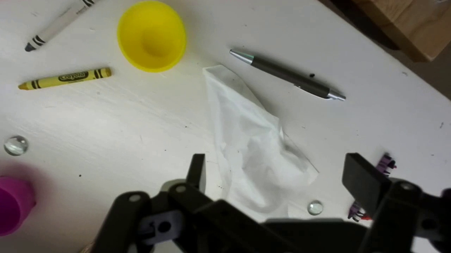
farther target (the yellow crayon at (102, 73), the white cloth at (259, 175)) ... The white cloth
